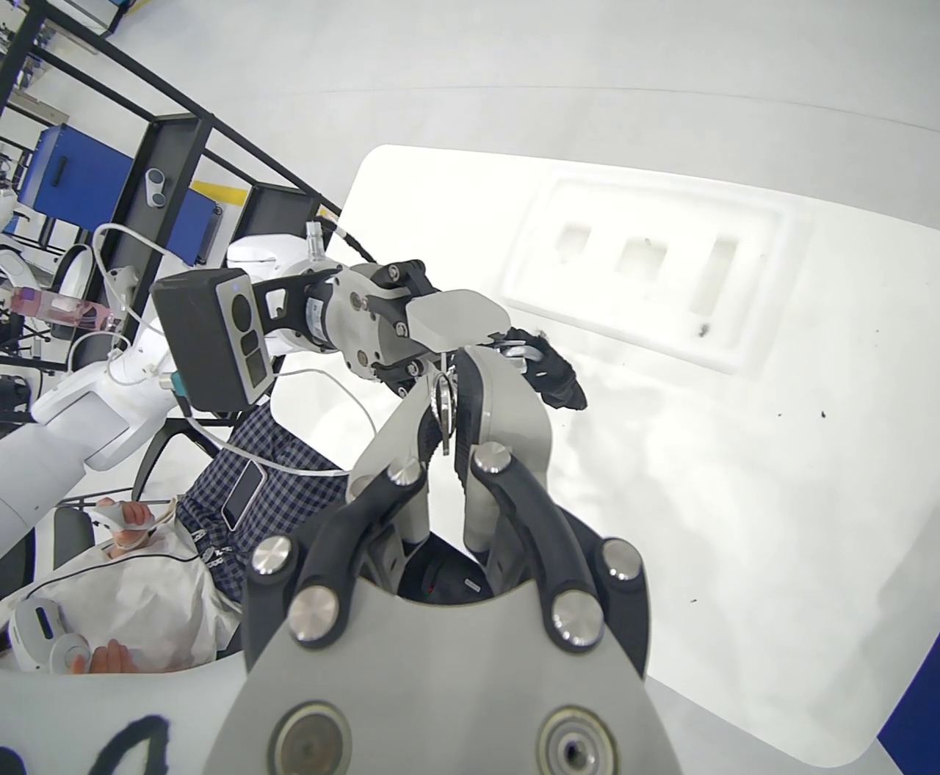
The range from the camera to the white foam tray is seventeen inches.
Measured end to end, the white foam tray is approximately thirteen inches.
